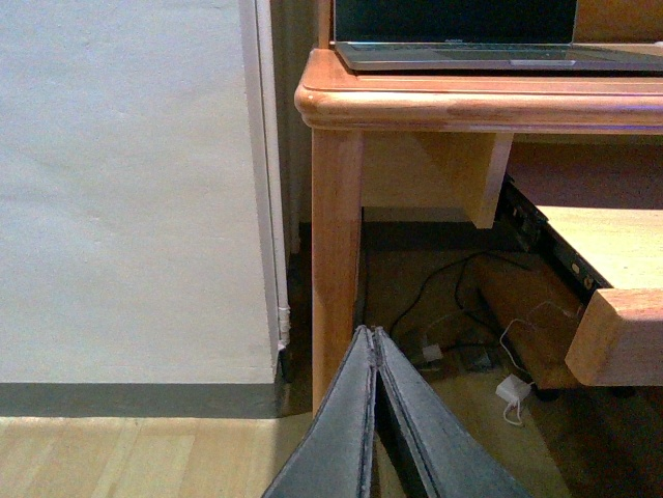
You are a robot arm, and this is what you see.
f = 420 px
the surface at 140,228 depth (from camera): 668 millimetres
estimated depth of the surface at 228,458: 846 millimetres
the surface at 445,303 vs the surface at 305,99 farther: the surface at 445,303
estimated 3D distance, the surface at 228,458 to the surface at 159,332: 299 millimetres
